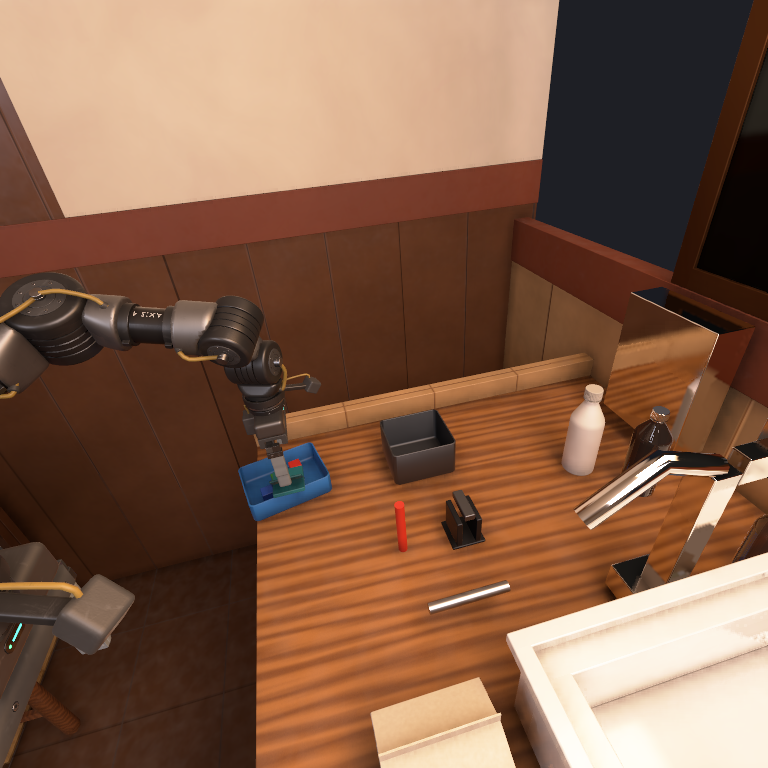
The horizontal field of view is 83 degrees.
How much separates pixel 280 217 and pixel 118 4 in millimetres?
514

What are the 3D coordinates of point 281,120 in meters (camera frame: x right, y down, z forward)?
(-0.255, -0.655, 1.068)

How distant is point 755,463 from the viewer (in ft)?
1.549

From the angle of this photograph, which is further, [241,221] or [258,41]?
[241,221]

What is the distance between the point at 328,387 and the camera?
1.504 m

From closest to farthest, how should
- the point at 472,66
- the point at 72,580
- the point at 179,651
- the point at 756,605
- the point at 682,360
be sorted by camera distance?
the point at 72,580 → the point at 756,605 → the point at 682,360 → the point at 472,66 → the point at 179,651

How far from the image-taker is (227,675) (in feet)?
4.593

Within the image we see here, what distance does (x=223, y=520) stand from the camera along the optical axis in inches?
67.19

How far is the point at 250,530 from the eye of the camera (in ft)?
5.809

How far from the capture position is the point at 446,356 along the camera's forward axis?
61.26 inches

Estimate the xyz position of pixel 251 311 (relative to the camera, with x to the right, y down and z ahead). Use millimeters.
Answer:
(-192, -105, 622)

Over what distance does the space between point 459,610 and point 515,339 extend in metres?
1.050

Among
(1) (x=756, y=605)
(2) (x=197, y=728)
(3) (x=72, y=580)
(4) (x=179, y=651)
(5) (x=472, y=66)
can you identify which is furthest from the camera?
(4) (x=179, y=651)

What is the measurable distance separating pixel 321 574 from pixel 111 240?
99.4 centimetres

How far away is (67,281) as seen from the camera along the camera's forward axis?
0.578 metres

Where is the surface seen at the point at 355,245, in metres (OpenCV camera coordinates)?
(-0.084, -0.410, 1.272)

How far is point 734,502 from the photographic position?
769 millimetres

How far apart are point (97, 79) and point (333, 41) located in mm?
534

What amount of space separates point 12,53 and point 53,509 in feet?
4.351

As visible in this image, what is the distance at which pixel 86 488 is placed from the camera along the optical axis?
4.857ft

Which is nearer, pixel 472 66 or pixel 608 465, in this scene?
pixel 608 465

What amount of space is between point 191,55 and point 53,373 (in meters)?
0.930

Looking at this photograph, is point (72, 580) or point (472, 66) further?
point (472, 66)
